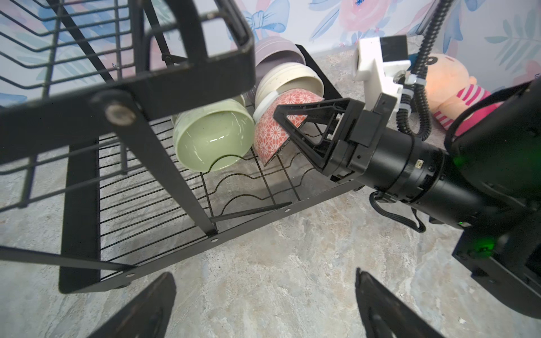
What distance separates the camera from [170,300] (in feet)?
0.29

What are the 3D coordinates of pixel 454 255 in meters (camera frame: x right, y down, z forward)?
(0.167, 0.069, 0.167)

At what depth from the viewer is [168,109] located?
0.256 feet

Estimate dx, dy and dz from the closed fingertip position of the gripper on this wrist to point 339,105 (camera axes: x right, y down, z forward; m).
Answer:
(0.073, -0.113, 0.093)

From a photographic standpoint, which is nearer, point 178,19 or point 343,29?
point 178,19

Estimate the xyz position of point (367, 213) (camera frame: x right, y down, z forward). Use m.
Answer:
(0.160, 0.061, 0.302)

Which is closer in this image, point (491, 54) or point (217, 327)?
point (217, 327)

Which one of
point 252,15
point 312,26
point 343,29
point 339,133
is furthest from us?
point 343,29

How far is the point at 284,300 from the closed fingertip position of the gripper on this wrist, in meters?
0.19

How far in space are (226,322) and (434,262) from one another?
301 millimetres

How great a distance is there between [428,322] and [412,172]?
0.21m

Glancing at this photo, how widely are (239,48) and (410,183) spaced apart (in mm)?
174

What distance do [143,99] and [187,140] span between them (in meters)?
0.20

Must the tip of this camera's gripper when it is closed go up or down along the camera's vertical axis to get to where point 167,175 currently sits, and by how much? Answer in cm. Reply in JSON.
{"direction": "up", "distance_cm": 4.9}

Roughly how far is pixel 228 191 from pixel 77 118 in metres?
0.25

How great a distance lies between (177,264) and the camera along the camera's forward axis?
0.26m

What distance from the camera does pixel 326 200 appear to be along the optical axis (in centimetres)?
29.7

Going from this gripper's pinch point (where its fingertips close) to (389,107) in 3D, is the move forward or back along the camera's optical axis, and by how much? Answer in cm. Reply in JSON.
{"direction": "forward", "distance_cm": 5.7}

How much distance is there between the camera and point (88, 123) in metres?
0.07

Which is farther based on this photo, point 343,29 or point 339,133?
point 343,29

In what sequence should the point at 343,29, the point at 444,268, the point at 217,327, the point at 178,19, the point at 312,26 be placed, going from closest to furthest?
1. the point at 178,19
2. the point at 217,327
3. the point at 444,268
4. the point at 312,26
5. the point at 343,29

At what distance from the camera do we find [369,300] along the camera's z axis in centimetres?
8.5

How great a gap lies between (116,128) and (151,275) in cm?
25.4

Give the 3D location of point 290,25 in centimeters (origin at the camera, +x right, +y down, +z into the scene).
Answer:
(5.4, -31.5, 43.2)

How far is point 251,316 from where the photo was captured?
0.24 m

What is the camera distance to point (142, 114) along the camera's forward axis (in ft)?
0.24

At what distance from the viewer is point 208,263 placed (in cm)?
26.4
